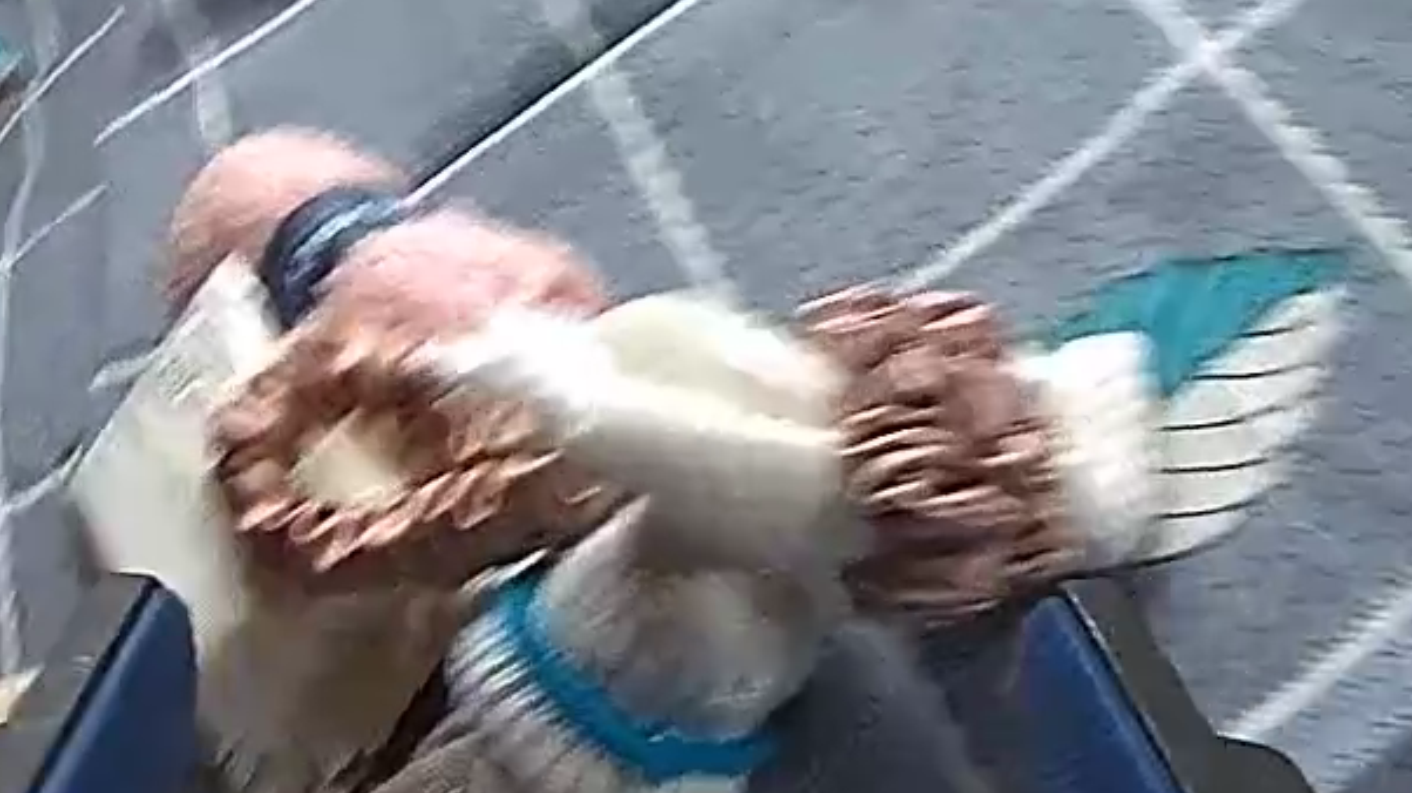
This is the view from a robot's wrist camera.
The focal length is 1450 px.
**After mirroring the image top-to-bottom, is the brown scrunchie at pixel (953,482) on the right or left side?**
right

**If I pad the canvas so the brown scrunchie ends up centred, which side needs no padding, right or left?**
left

